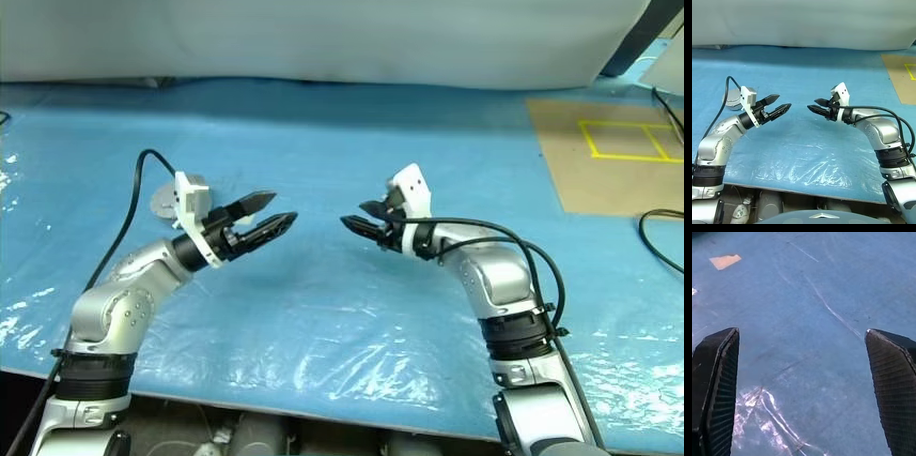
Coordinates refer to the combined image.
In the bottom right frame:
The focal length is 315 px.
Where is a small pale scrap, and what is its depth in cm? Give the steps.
Pixel: (725, 262)
Opposite edges: (713, 264), (741, 259)
Apparent size = √((741 − 713)² + (264 − 259)²) = 28 px
Actual size ≈ 2.7 cm
Distance = focal length × actual size ÷ apparent size = 315 × 2.7 ÷ 28 = 30.4 cm
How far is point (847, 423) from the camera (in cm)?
15.9
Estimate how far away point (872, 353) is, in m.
0.102
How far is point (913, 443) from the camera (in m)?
0.073
